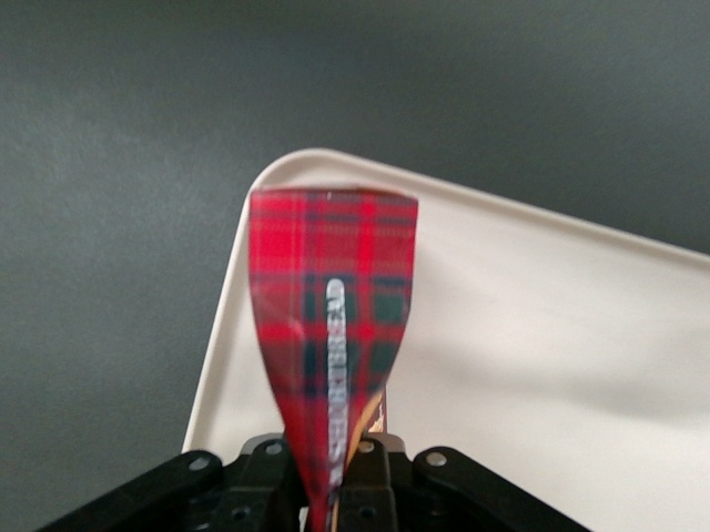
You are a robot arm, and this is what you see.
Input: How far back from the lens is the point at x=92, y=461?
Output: 7.7 inches
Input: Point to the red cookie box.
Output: x=333, y=321
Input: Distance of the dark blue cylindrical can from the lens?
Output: not in view
